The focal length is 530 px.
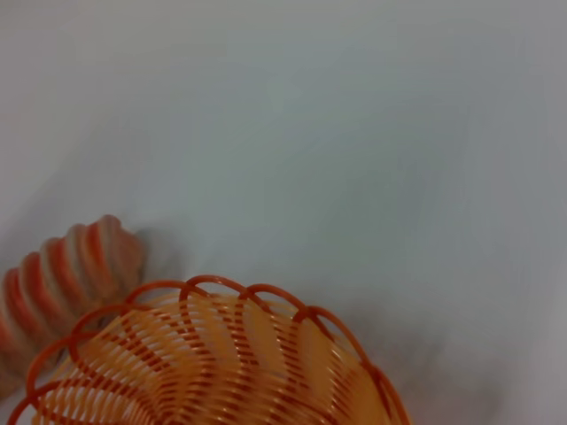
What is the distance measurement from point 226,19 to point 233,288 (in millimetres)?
245

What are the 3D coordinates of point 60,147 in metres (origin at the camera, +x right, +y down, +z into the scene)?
(-0.180, -0.052, 0.425)

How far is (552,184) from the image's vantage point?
0.844 ft

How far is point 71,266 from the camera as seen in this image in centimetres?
29.5

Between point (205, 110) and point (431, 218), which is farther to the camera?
point (205, 110)

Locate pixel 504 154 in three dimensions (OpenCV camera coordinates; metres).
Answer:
(0.109, -0.030, 0.275)

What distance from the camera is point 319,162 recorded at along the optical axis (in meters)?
0.318

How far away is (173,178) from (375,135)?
0.137 metres

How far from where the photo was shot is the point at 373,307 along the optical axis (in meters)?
0.259

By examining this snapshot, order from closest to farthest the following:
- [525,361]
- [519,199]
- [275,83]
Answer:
[525,361], [519,199], [275,83]

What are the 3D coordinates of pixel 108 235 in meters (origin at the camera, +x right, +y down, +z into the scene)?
(-0.103, 0.012, 0.306)

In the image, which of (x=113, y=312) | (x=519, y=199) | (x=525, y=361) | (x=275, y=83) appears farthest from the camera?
(x=275, y=83)

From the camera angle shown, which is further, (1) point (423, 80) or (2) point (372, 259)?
(1) point (423, 80)

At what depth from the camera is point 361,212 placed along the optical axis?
28.9 cm

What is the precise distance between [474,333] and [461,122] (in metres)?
0.119

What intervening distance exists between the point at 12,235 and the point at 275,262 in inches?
8.46

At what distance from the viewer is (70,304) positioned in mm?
290

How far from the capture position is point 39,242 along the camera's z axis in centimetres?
37.7

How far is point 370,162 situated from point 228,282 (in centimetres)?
10.4

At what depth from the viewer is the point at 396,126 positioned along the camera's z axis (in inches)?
12.22

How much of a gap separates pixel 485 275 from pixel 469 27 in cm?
16.4

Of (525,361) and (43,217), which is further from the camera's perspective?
(43,217)

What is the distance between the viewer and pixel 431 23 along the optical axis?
34.1cm
